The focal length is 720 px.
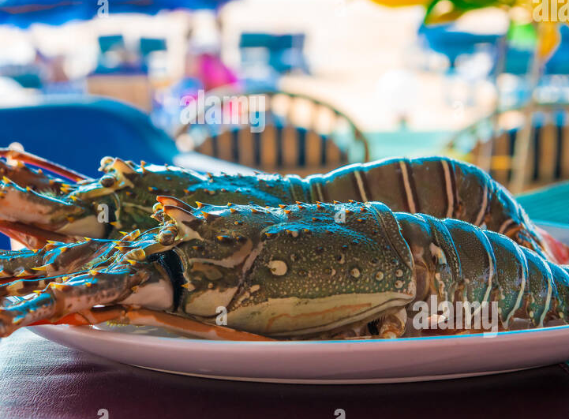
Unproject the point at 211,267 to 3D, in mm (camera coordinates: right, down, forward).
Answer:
(-51, 40, 494)

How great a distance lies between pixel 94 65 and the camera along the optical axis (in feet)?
34.7

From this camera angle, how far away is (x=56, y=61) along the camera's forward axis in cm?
1029

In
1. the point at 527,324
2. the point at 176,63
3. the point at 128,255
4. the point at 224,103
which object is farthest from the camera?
the point at 176,63

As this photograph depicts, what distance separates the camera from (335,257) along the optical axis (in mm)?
507

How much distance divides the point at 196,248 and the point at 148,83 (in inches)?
296

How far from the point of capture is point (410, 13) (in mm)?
20329

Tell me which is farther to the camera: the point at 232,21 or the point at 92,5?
the point at 232,21

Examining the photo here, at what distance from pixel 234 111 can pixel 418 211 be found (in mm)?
1876

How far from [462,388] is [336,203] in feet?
0.53

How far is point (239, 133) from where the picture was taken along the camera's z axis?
2370 mm

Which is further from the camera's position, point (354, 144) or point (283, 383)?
point (354, 144)

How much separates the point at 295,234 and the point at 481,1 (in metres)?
2.01

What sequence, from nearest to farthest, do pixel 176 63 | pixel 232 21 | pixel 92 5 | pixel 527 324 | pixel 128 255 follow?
pixel 128 255
pixel 527 324
pixel 92 5
pixel 176 63
pixel 232 21

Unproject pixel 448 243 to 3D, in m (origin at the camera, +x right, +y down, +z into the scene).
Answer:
(0.12, 0.02, 0.56)

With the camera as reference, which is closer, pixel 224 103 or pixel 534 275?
pixel 534 275

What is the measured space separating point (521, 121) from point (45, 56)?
28.1 feet

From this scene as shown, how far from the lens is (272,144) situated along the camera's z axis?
242 centimetres

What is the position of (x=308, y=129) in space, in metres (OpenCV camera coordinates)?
(0.08, -0.28, 2.47)

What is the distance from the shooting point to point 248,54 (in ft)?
47.8

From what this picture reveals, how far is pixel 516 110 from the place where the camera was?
7.61 ft

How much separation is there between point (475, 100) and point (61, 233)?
10.1 m

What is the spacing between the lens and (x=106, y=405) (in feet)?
1.57
